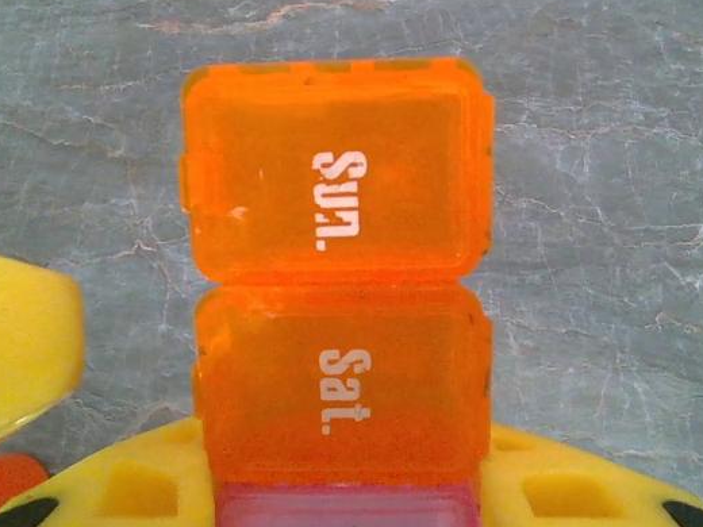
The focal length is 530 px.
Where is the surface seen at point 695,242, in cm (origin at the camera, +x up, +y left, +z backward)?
(1.1, -18.6, -28.1)

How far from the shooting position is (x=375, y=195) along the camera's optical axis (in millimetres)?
67

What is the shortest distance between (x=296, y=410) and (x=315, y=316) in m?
0.013

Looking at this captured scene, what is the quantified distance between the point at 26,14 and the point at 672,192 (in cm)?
45.0

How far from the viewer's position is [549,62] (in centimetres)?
32.6

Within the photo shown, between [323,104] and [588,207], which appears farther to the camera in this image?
[588,207]

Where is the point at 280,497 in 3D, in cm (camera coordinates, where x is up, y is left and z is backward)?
(-2.8, 0.9, -6.5)

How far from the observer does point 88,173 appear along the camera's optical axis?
330 millimetres

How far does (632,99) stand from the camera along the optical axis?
31.2cm

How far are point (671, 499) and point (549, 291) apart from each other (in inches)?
8.92

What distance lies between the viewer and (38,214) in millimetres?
324

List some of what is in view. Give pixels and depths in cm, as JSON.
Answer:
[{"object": "containers", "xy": [337, 329], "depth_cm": 6.9}]

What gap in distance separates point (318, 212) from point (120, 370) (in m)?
0.259

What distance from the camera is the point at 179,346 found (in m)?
0.289

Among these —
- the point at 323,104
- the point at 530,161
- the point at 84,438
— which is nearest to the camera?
the point at 323,104

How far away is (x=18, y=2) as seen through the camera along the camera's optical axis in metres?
0.383

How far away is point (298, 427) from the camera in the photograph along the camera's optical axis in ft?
0.238

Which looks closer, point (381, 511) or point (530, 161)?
point (381, 511)
